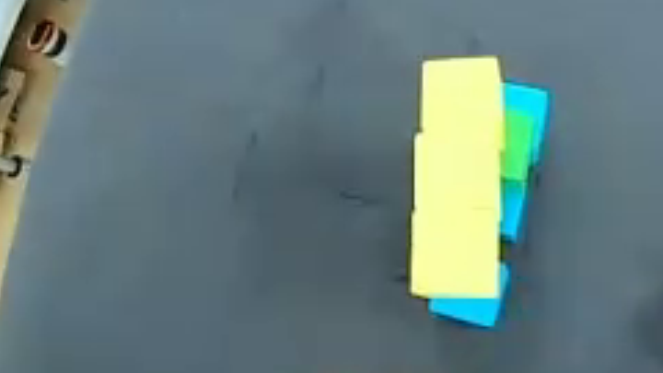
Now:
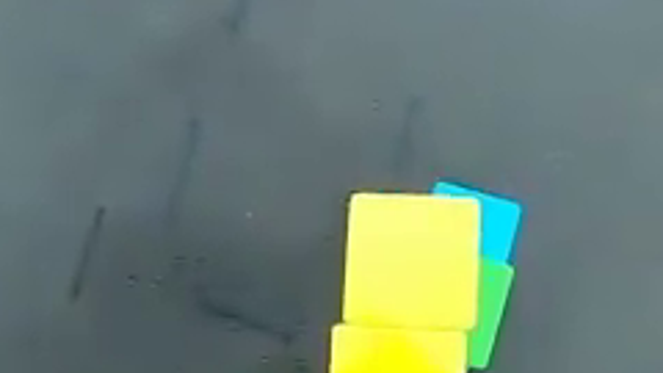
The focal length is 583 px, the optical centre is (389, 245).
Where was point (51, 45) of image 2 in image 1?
[204, 34]
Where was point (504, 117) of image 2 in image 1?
[539, 50]
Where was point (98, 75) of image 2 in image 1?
[244, 51]
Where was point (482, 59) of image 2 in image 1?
[520, 12]
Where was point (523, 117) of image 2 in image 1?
[553, 48]
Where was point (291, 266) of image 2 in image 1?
[396, 164]
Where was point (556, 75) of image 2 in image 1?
[575, 18]
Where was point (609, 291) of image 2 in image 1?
[630, 165]
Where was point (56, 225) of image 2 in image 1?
[219, 156]
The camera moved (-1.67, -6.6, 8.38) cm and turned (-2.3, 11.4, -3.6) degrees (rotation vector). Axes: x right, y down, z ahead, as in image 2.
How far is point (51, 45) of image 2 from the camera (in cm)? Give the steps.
Same point in image 1: (204, 34)
Lens distortion: too large to triangulate
Depth by eye ≈ 23.5 cm
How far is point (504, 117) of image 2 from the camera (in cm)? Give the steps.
Same point in image 1: (539, 50)
Lens distortion: too large to triangulate
Depth by eye ≈ 22.8 cm
